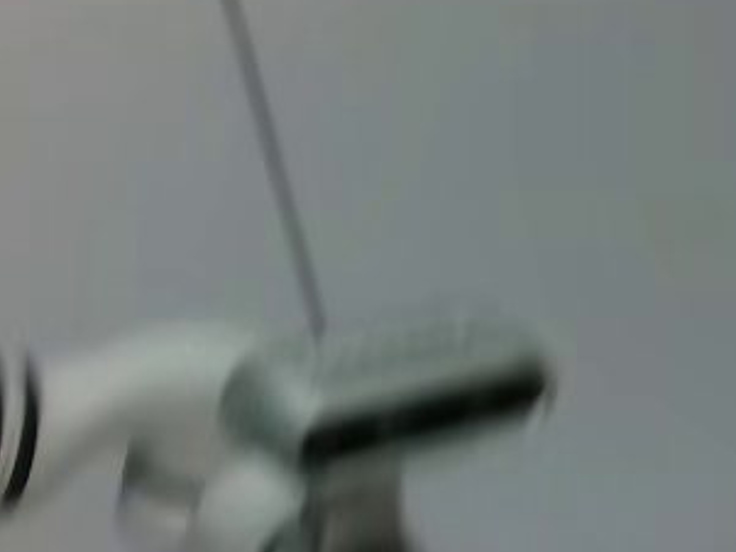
Which one's nearer, the spot at (619, 355) or the spot at (77, 406)? spot at (77, 406)
Which one's nearer, the spot at (59, 428) or the spot at (624, 357)? spot at (59, 428)
Estimate the camera's range to the spot at (436, 155). (Unit: cm) Leave out the unit. 84.1
